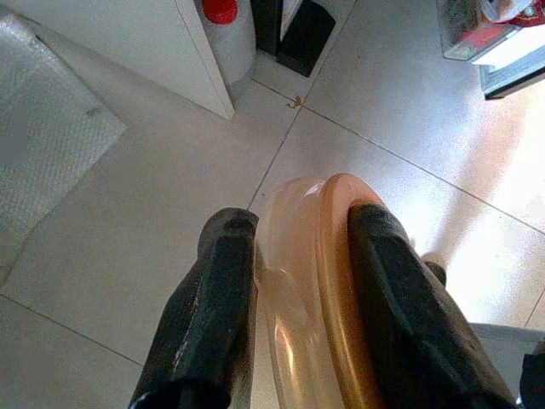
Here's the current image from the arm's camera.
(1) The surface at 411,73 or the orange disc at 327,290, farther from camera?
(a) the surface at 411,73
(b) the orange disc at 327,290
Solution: a
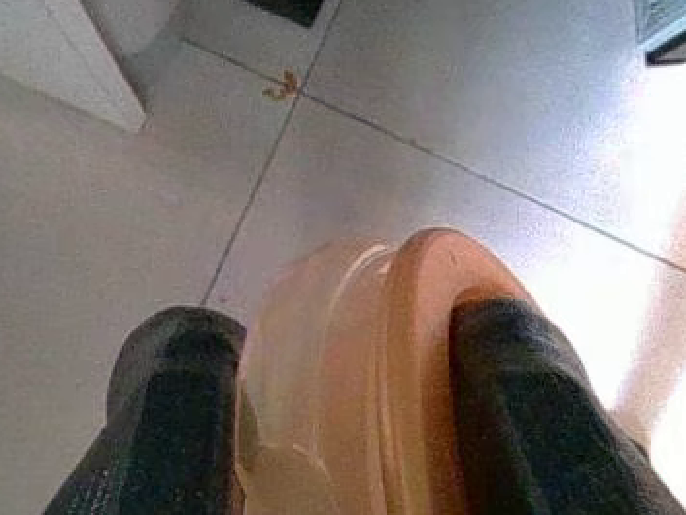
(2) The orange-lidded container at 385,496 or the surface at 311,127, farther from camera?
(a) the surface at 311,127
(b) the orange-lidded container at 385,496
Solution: a
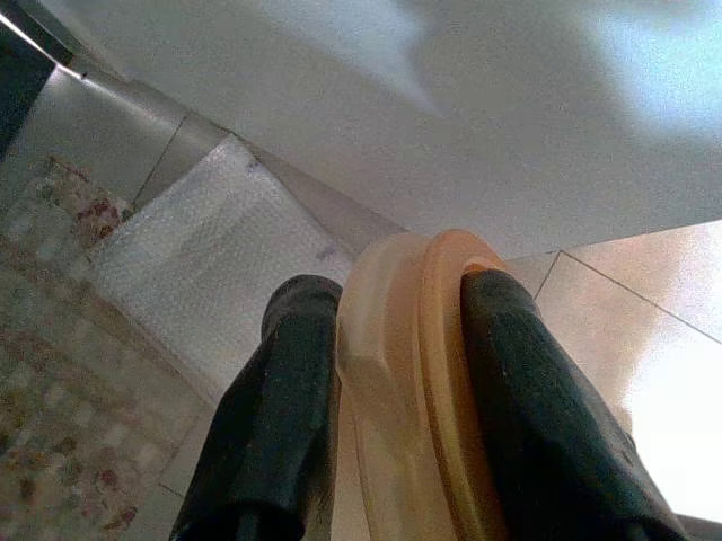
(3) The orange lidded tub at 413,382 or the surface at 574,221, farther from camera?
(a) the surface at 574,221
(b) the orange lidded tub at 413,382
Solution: a
